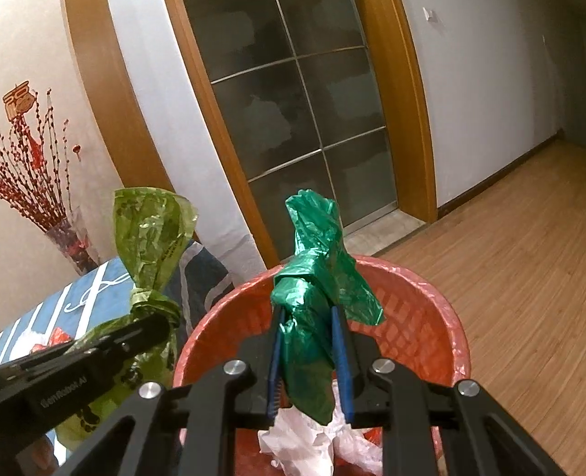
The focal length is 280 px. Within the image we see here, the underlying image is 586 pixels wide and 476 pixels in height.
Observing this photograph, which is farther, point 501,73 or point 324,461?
point 501,73

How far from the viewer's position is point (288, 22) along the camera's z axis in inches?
42.25

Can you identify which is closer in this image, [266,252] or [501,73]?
[266,252]

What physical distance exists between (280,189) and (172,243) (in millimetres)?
1264

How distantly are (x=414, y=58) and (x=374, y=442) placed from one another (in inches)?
57.40

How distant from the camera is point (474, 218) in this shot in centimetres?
144.9

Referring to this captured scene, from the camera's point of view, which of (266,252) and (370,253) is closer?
(266,252)

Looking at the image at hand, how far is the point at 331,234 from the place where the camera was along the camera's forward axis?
145mm

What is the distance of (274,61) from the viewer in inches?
45.02

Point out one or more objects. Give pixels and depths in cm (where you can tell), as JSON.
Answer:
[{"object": "basket", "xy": [430, 313], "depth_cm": 23.6}, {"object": "knotted dark green plastic bag", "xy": [318, 267], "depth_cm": 12.6}, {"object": "glass door", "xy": [293, 98]}, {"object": "light green bag", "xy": [146, 244], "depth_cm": 17.6}]

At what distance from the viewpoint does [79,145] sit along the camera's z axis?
722 millimetres

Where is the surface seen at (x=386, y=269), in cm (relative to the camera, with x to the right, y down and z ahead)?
(9.9, 3.3, 28.6)

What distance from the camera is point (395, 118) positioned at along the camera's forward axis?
1369 mm

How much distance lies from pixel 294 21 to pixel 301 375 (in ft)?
4.873

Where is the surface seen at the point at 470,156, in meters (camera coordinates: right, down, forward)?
(1.131, -0.535, 1.490)

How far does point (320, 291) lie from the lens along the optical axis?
0.390 ft

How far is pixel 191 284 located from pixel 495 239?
1.477 m

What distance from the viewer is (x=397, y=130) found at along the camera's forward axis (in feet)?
4.605
